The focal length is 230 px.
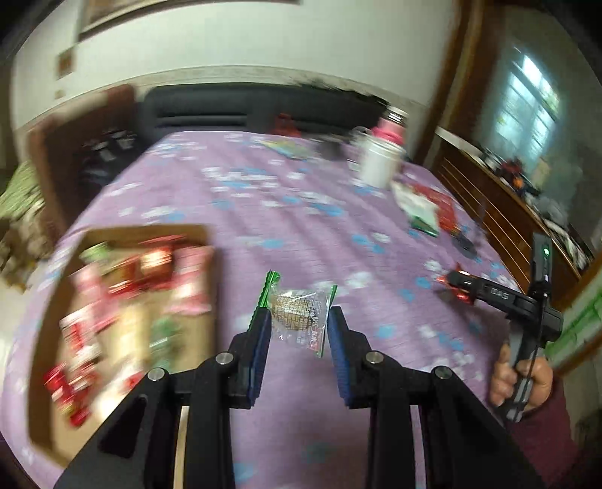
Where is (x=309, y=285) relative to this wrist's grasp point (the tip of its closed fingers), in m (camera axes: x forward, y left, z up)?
(0.149, -0.012, -0.005)

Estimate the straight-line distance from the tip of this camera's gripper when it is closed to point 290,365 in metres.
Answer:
0.11

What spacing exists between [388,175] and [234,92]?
125.2cm

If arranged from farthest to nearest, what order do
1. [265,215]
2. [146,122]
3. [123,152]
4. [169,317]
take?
[146,122], [123,152], [265,215], [169,317]

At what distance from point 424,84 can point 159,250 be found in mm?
2129

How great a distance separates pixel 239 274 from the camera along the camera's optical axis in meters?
0.27

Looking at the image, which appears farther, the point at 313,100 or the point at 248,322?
the point at 313,100

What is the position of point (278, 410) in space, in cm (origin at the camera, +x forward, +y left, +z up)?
(17.2, 1.8, -14.1)

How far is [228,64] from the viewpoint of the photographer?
116.2cm

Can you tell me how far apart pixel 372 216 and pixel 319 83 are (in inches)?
57.22

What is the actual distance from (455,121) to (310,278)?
61.94 inches

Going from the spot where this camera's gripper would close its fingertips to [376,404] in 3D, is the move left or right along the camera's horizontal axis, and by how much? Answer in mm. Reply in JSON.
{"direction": "right", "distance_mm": 23}

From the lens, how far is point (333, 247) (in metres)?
0.33

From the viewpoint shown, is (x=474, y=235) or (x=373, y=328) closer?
(x=373, y=328)

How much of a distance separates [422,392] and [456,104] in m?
1.71

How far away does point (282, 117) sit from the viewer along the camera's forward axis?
1.16 m

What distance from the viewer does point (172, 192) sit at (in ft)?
1.19

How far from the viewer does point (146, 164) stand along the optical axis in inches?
16.66

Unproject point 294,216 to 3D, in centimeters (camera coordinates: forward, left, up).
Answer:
(36.5, 0.7, 5.7)

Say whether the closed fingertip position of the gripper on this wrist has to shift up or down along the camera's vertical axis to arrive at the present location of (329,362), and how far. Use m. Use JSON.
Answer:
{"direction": "down", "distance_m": 0.075}

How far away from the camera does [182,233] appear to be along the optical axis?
0.867 feet

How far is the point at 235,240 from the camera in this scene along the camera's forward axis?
1.016 feet

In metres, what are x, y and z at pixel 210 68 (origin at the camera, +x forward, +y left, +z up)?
(1.158, 0.629, 1.306)

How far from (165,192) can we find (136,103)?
5.048 ft

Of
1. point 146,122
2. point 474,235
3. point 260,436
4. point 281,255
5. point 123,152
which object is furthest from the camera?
point 146,122

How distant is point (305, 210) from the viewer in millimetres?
380

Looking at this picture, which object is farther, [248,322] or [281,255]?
[281,255]
